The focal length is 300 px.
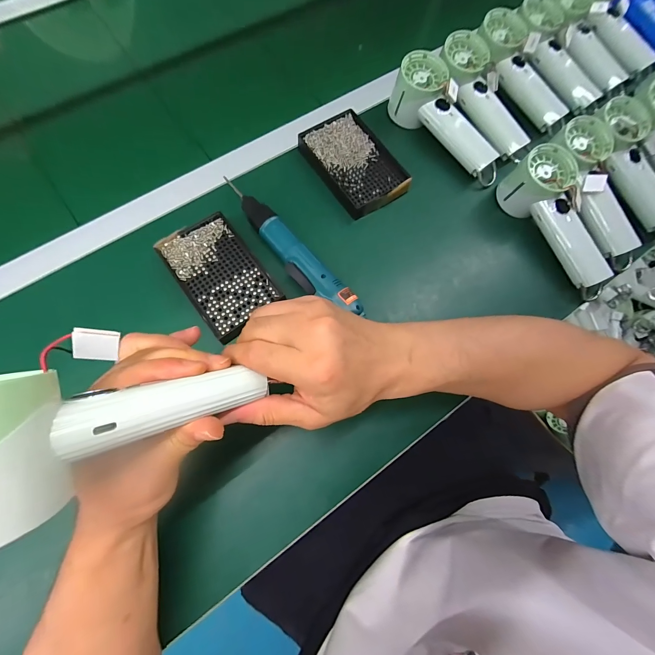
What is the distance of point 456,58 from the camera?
0.412 meters

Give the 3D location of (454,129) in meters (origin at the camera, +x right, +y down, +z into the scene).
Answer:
(0.169, -0.263, 0.404)

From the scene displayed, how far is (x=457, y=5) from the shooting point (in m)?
0.858

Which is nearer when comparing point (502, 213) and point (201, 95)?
point (502, 213)

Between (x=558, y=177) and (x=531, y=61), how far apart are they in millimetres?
236

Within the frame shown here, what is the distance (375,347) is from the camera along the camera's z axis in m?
0.223

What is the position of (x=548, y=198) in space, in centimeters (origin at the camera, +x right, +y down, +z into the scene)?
(26.4, -15.4, 36.4)

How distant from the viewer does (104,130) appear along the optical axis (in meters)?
0.447

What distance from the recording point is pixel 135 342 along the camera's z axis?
211mm

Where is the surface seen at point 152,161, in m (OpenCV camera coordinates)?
(-0.284, -0.270, 0.493)

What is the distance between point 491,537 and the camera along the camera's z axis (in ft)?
1.031

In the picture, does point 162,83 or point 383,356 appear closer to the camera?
point 383,356

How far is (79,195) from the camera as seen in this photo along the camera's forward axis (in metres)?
0.413

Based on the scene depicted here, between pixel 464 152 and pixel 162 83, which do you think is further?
pixel 162 83

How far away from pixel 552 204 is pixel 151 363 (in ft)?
1.478

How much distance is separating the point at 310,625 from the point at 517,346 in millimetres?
485

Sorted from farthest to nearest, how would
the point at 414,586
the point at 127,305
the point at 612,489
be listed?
the point at 127,305 > the point at 414,586 > the point at 612,489

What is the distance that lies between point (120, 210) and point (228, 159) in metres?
0.152

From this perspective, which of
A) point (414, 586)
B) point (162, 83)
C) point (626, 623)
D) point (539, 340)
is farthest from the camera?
point (162, 83)

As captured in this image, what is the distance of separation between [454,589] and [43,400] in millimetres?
357

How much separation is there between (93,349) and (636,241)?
55.6cm

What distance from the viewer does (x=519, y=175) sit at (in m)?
0.375

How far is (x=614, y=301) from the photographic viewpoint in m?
0.750
